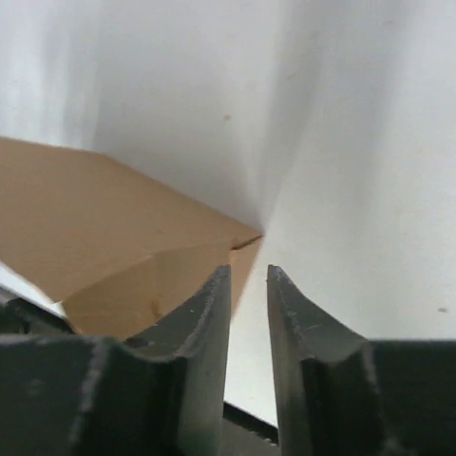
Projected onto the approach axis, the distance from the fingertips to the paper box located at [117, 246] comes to 2.1 cm.
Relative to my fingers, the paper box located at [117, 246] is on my left.
